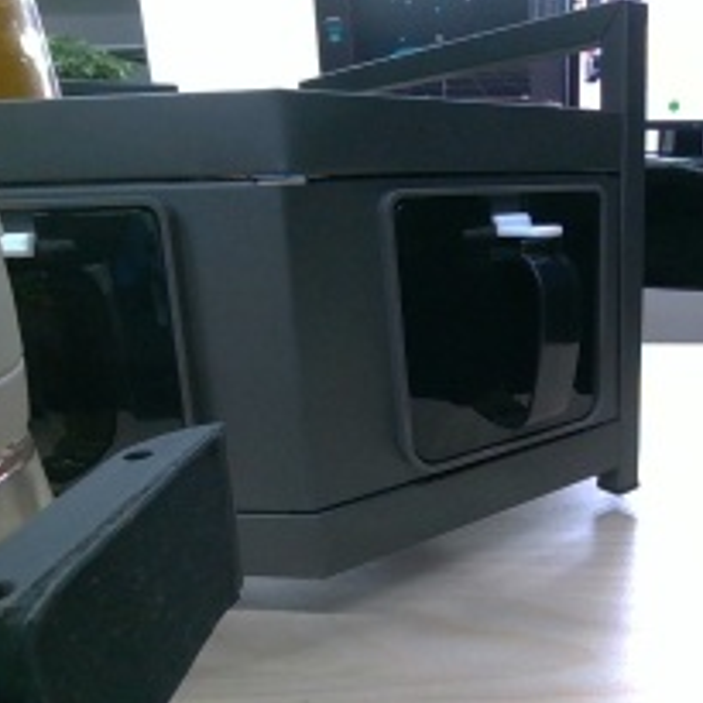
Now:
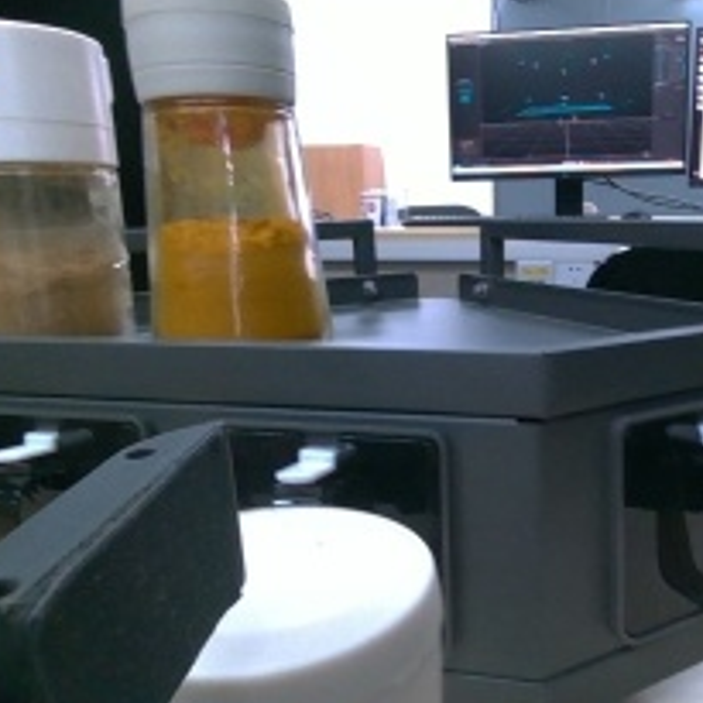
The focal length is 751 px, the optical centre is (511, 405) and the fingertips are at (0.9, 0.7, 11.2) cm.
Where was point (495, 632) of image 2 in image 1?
[250, 455]
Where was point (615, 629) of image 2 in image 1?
[403, 451]
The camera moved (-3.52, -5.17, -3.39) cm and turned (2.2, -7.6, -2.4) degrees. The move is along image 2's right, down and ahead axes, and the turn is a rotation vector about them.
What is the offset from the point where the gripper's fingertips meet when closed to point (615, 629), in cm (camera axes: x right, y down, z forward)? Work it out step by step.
Match in image 1: (403, 451)
Lens distortion: small
Corrected for the turn = (403, 451) rotated by (-2.2, 7.6, 2.4) degrees = (501, 477)
Disparity in y = 477 − 629 = -152 px
Pixels from centre = 477 − 405 = 72 px
Depth = (focal length × move down − pixels from centre × move ahead) ÷ disparity = (751 × (-5.17) − 72 × (-3.39)) ÷ (-152) = (-3882.67 − (-244.08)) ÷ (-152) = -3638.59 ÷ (-152) = 23.9 cm
Right of the camera = (x − centre x) × depth ÷ focal length = (615 − 511) × 23.9 ÷ 751 = 3.3 cm
Down from the camera = (y − centre y) × depth ÷ focal length = (629 − 405) × 23.9 ÷ 751 = 7.1 cm
From the fingertips = (right, down, depth) − fingertips = (3.3, 7.1, 23.9) − (0.9, 0.7, 11.2) = (2.4, 6.4, 12.7) cm
Is that point where the fingertips would close? no
